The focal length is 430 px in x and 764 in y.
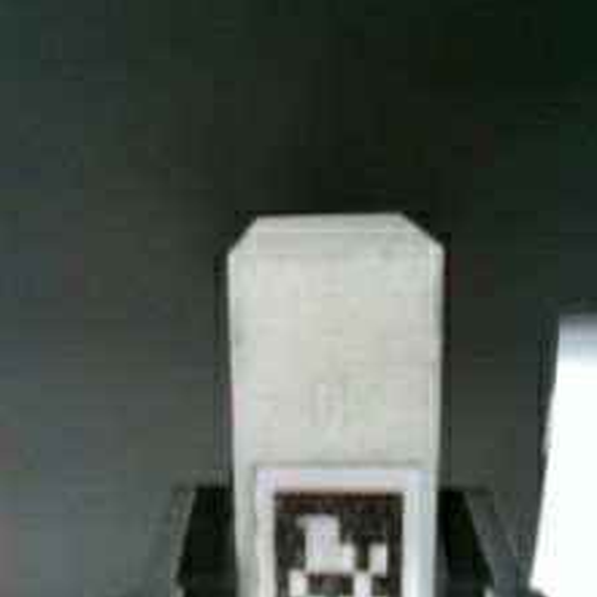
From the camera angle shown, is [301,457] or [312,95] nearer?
[301,457]

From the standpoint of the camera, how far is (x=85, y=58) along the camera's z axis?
0.102 meters

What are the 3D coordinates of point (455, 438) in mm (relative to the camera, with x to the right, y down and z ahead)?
(43, 22, 118)

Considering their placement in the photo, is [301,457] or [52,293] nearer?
[301,457]

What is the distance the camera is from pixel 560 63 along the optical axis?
0.334 ft

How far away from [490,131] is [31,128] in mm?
112

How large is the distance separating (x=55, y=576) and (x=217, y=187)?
0.266ft

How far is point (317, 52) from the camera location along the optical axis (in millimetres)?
101

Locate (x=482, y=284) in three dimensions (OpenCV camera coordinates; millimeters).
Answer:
(48, -2, 111)

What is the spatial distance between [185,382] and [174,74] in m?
0.045

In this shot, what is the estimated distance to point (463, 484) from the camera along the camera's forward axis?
12.1 centimetres

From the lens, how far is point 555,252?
110mm

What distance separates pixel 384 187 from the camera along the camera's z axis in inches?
4.20

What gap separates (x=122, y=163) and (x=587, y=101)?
0.375 feet

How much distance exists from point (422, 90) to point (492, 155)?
20mm

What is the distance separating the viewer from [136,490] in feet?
0.395

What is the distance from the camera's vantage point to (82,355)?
11.4 centimetres

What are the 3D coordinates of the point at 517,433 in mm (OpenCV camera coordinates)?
(61, 21, 118)

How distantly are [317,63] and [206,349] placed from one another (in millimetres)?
50

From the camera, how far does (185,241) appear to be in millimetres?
109
